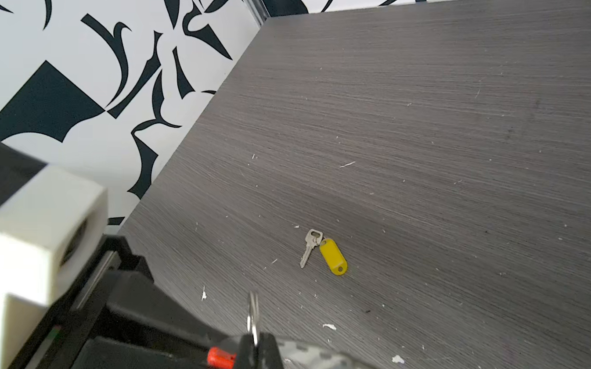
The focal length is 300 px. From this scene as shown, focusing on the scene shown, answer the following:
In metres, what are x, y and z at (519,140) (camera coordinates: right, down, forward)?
(0.256, -0.049, 0.381)

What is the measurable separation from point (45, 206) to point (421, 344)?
1.123 ft

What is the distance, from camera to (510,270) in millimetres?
322

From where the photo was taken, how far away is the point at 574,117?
37.0 cm

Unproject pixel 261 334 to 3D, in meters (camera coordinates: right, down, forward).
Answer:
(-0.011, 0.043, 0.090)

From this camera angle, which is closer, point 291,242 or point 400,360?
point 400,360

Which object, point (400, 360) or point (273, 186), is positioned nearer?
point (400, 360)

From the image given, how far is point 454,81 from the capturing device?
18.03 inches

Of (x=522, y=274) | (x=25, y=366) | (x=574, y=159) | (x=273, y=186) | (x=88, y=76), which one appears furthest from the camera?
(x=88, y=76)

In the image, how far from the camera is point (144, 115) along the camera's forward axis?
0.68 meters

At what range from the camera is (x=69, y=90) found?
1.791 feet

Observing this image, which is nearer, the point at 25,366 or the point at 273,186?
the point at 25,366

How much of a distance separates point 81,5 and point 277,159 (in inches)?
18.93

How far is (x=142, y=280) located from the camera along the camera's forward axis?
0.15 m

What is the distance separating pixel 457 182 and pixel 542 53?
7.97 inches

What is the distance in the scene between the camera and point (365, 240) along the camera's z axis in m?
0.39

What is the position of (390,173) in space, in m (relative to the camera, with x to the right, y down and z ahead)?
(0.125, -0.014, 0.425)

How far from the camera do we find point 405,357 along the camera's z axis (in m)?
0.32

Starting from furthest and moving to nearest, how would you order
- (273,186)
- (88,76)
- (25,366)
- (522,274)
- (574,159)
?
(88,76) → (273,186) → (574,159) → (522,274) → (25,366)

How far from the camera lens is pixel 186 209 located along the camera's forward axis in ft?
1.85

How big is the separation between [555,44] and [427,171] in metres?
0.23

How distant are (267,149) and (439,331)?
0.36 meters

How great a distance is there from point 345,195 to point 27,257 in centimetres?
38.9
